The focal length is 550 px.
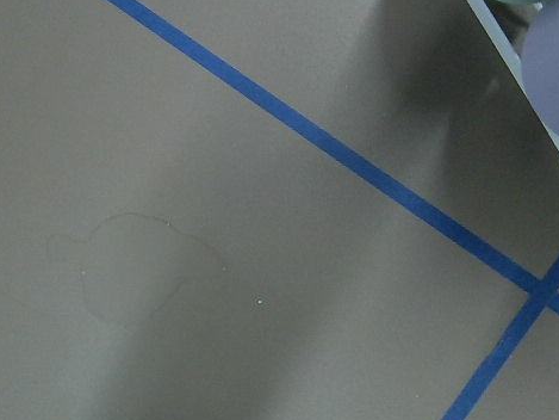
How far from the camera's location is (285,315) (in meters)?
0.319

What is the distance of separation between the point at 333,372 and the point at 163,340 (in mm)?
99

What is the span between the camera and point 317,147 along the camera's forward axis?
1.046 ft

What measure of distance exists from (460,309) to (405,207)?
0.212 ft

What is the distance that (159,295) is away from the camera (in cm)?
32.3

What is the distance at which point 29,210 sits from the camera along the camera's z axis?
32.7 cm

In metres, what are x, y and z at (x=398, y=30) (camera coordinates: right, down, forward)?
(0.069, -0.104, 0.317)

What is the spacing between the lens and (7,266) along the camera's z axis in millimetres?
327

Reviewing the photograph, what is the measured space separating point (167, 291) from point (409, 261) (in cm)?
14.1

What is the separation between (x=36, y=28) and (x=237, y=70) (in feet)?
0.419

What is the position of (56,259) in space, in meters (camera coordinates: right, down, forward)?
(-0.133, 0.030, 0.326)

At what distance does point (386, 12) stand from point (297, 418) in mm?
238

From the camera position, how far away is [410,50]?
31.6cm

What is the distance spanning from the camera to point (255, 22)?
12.63 inches

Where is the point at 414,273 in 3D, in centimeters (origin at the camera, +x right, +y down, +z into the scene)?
(7.6, 3.6, 31.6)

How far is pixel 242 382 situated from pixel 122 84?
0.621 ft

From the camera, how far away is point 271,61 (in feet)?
1.050

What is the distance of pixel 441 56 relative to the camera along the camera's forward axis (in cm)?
31.5
